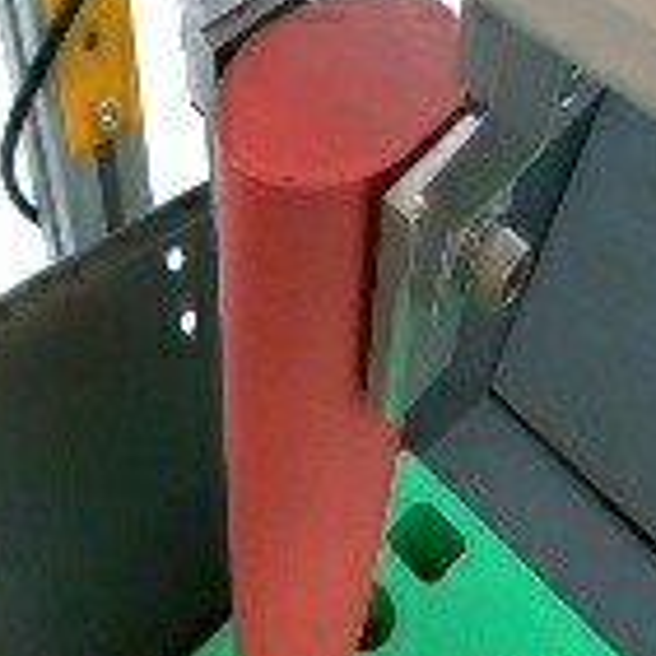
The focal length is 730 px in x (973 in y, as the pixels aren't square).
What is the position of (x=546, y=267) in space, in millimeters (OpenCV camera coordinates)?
(121, -24, 415)

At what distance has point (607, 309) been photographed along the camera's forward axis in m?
0.395

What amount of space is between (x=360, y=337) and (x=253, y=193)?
0.106ft

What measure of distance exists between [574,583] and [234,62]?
0.291 metres

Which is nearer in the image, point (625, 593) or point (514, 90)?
point (514, 90)

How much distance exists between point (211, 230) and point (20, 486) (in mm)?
98

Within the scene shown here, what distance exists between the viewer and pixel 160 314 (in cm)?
26.8

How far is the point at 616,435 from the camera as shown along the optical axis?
0.384 meters

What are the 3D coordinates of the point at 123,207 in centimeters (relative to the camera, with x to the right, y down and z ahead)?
(-8.7, -3.8, 31.0)

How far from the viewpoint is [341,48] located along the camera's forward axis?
0.134 metres

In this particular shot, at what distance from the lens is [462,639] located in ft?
0.901

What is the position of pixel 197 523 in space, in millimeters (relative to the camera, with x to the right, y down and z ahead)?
(-55, 62, 298)

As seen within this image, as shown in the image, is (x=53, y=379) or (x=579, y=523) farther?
(x=579, y=523)

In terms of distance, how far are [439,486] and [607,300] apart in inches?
5.52

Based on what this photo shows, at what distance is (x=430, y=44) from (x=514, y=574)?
0.674 feet

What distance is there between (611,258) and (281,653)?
0.277 m

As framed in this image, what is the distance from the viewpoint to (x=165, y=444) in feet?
0.918

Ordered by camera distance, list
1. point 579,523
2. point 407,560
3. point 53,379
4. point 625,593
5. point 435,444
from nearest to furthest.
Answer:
point 53,379 < point 407,560 < point 625,593 < point 579,523 < point 435,444

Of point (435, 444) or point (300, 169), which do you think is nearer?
point (300, 169)

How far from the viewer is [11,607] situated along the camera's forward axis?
24.7 cm

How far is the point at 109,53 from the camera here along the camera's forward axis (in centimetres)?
27.6

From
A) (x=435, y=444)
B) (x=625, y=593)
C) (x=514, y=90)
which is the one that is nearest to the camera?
(x=514, y=90)

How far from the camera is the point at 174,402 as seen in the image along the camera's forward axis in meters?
0.279
